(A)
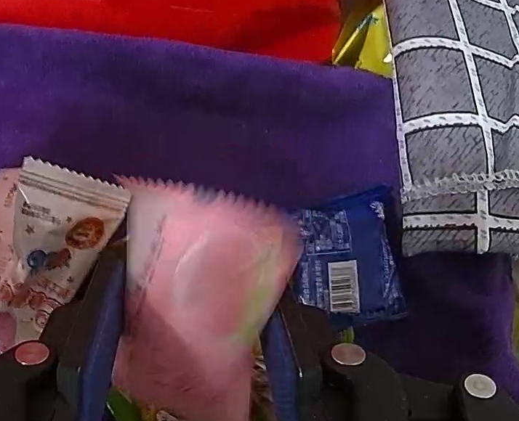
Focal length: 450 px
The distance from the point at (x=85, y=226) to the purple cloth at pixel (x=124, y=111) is 10.4 cm.
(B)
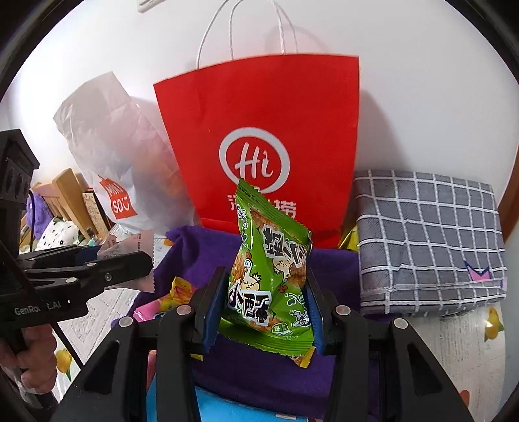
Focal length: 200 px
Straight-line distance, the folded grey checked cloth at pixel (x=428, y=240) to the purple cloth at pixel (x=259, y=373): 28.8 cm.
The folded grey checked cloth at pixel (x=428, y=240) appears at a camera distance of 21.8 cm.
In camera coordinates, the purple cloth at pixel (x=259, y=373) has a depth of 18.0 cm.
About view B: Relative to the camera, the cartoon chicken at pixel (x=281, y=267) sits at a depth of 8.9 cm.
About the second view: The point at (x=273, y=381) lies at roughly 17.2 cm from the camera.
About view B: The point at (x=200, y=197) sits 28.6 cm from the camera.
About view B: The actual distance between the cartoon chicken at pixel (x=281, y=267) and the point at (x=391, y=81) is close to 32.1 cm.
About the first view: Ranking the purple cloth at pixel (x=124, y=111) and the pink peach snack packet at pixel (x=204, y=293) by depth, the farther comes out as the purple cloth.
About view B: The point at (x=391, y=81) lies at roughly 20.4 cm from the camera.
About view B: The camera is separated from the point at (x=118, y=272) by 10.4 cm.
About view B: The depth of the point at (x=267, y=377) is 17.6 cm.
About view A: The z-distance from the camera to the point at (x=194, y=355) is 9.9 cm.
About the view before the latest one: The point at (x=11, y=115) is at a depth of 21.6 cm.
